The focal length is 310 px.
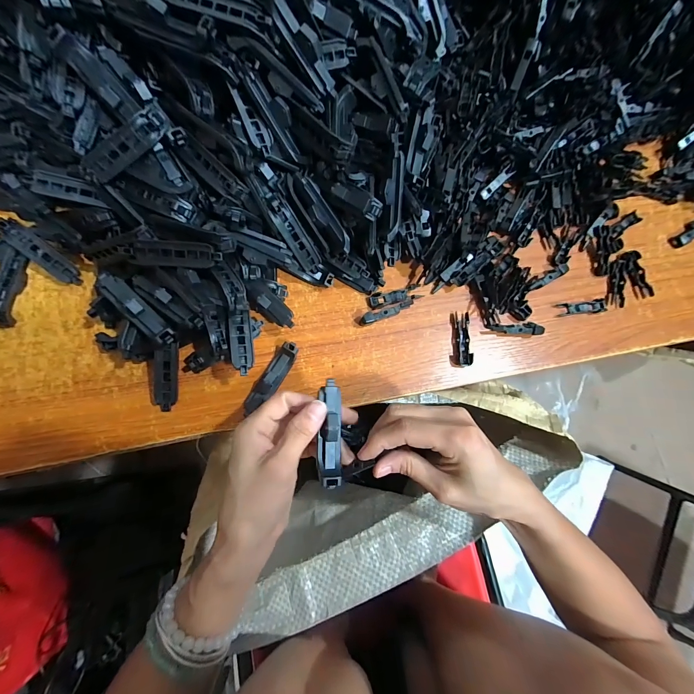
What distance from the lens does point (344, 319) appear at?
12.09 inches

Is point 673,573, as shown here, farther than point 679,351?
Yes

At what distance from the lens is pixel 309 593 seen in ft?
0.94

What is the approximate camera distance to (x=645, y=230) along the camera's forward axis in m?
0.36

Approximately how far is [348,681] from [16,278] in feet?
1.40

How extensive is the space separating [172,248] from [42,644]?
2.060 ft

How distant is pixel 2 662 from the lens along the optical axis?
0.39 meters

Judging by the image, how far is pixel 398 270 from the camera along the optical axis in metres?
0.32

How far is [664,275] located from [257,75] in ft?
1.52

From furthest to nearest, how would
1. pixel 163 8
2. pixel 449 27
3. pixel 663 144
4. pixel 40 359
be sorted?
pixel 663 144 → pixel 449 27 → pixel 40 359 → pixel 163 8

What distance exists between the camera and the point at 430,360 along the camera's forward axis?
30.8 cm

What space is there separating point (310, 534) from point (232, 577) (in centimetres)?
18.5

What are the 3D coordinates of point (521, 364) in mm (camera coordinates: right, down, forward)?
(179, 18, 317)

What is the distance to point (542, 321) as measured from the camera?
328 mm

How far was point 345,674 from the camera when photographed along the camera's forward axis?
23.0cm

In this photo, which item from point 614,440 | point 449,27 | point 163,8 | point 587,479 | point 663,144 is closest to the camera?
point 163,8

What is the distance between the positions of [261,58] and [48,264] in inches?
9.93

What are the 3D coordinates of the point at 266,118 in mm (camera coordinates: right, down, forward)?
(-62, -175, 237)

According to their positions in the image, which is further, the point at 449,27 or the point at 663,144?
the point at 663,144

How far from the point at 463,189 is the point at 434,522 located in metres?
0.34

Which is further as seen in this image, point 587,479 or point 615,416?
point 615,416

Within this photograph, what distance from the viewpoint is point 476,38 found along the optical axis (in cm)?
32.1

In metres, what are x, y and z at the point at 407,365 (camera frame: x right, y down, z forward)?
(0.059, 0.018, 0.304)
